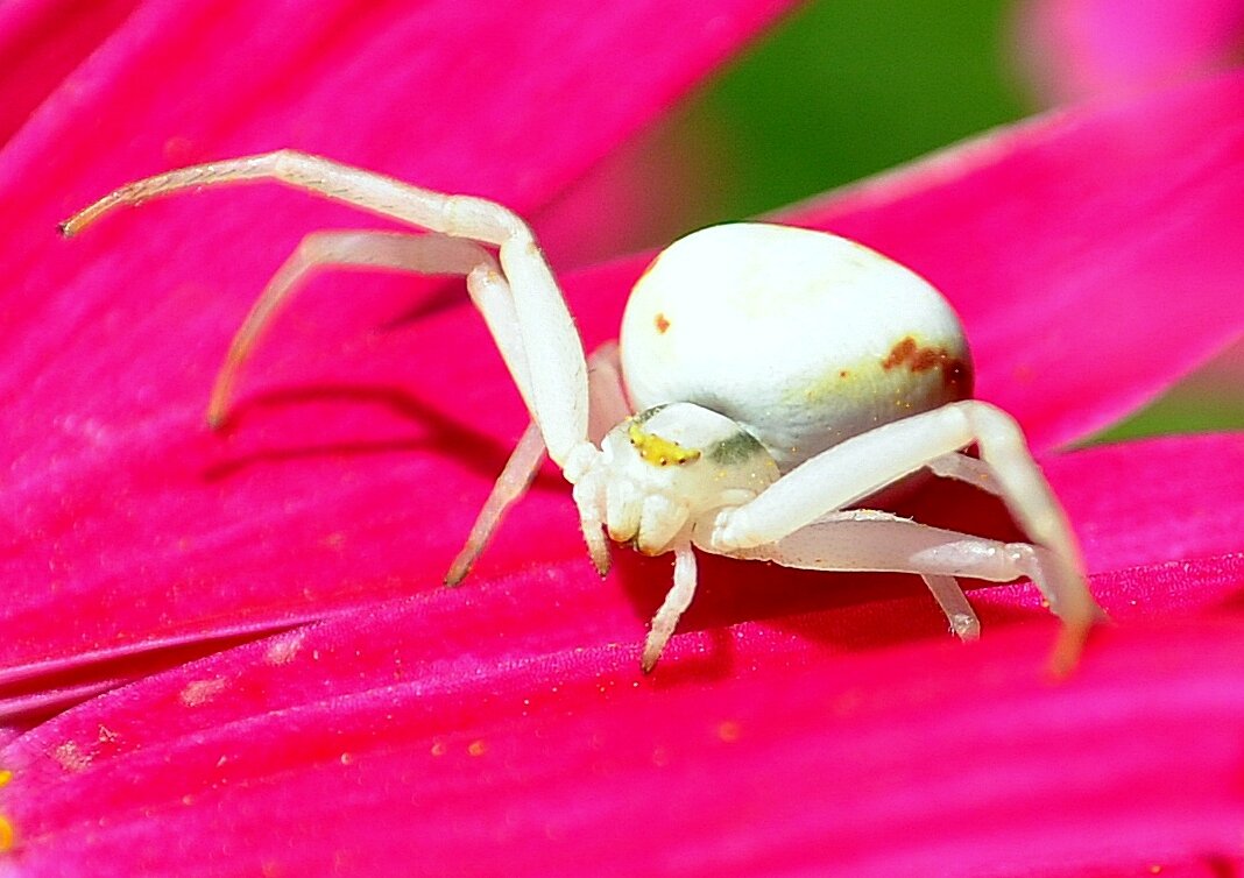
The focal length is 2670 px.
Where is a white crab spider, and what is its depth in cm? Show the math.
Location: (711, 397)
Opposite edges: (121, 188), (1076, 546)
Size in the image = √((1076 - 121)² + (546 - 188)²) = 1020 px
Actual size ≈ 2.0 cm
Distance from the camera = focal length · actual size / size in the image = 2670 · 2.0 / 1020 = 5.2 cm
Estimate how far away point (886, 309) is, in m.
0.050
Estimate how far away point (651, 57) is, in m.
0.056
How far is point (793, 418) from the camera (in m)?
0.051
